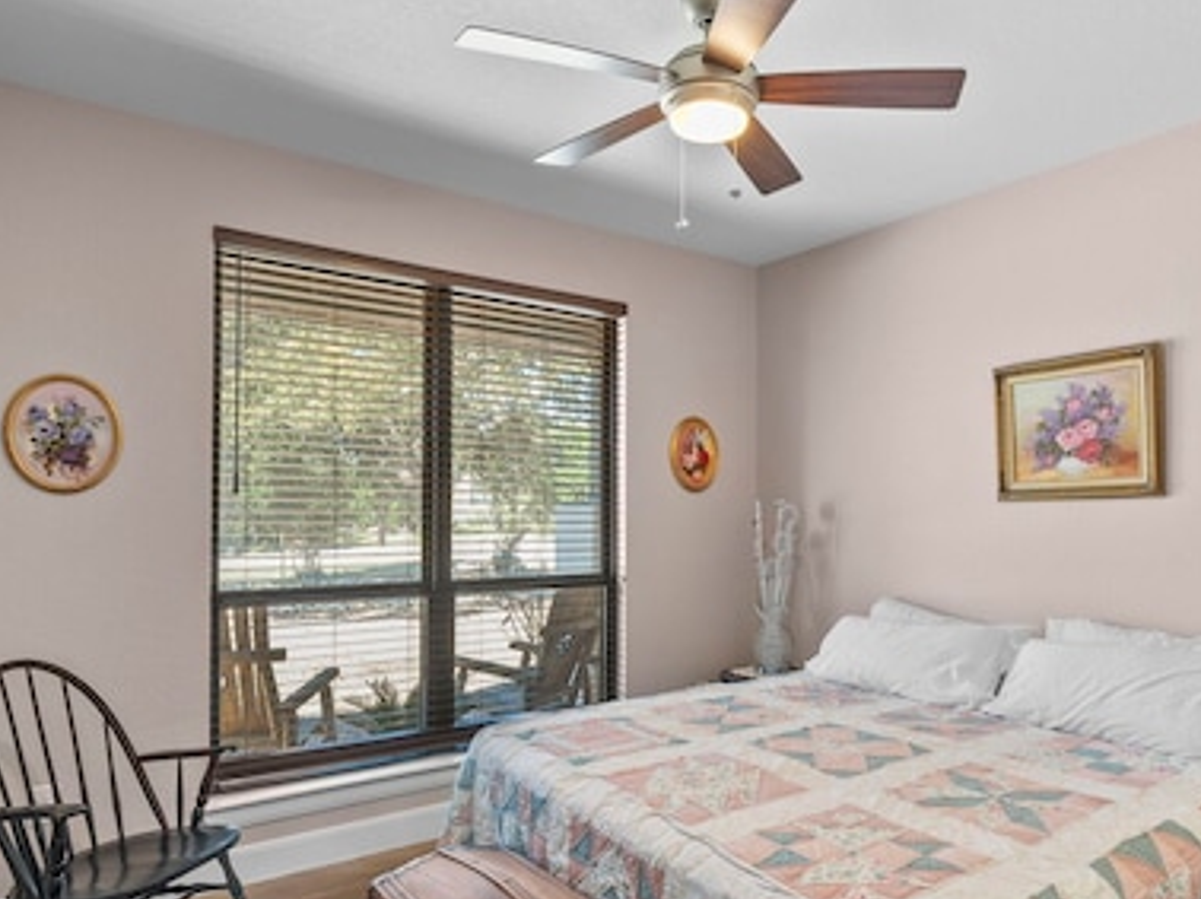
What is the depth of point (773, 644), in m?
4.367
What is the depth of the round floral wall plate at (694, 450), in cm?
446.9
